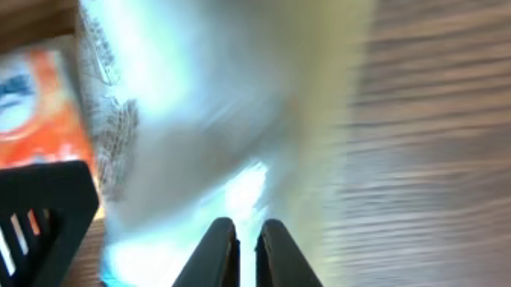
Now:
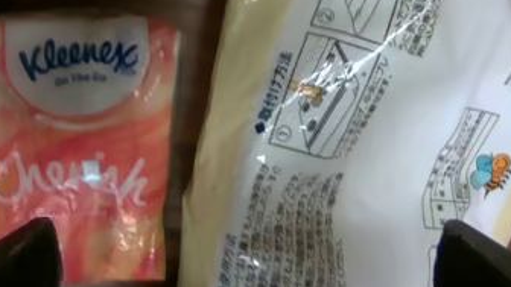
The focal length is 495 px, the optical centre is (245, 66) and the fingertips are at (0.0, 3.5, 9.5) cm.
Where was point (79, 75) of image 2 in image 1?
[3, 105]
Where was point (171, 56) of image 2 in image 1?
[51, 71]
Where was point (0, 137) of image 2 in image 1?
out of view
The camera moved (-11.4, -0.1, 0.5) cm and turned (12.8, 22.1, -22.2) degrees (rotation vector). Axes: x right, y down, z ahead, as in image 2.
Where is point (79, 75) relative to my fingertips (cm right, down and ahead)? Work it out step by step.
In image 1: (3, 105)
Lens distortion: small
Without the rotation = (3, 105) rotated by (-12.8, -22.1, 22.2) degrees = (-336, 73)
Disparity in x = -336 - 79 = -415 px
Pixels from centre = -336 - 245 = -581 px
Depth = (focal length * move right - pixels from centre * move ahead) / disparity = (495 * (-11.4) - (-581) * 0.5) / (-415) = (-5643 - (-290.5)) / (-415) = -5352.5 / (-415) = 12.9 cm
Right of the camera = (x - centre x) * depth / focal length = (79 - 245) * 12.9 / 495 = -4.3 cm
Down from the camera = (y - centre y) * depth / focal length = (75 - 66) * 12.9 / 495 = 0.2 cm
From the fingertips = (right, down, depth) - fingertips = (-4.3, 0.2, 12.9) - (0.0, 3.5, 9.5) = (-4.3, -3.3, 3.4) cm
Between the fingers? no
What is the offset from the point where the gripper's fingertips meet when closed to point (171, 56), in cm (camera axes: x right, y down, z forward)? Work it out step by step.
In image 1: (51, 71)
Lens distortion: small
Without the rotation = (51, 71) rotated by (-12.8, -22.1, 22.2) degrees = (-230, 58)
Disparity in x = -230 - 171 = -401 px
Pixels from centre = -230 - 245 = -475 px
Depth = (focal length * move right - pixels from centre * move ahead) / disparity = (495 * (-11.4) - (-475) * 0.5) / (-401) = (-5643 - (-237.5)) / (-401) = -5405.5 / (-401) = 13.5 cm
Right of the camera = (x - centre x) * depth / focal length = (171 - 245) * 13.5 / 495 = -2.0 cm
Down from the camera = (y - centre y) * depth / focal length = (56 - 66) * 13.5 / 495 = -0.3 cm
From the fingertips = (right, down, depth) - fingertips = (-2.0, -0.3, 13.5) - (0.0, 3.5, 9.5) = (-2.0, -3.8, 4.0) cm
Between the fingers? no
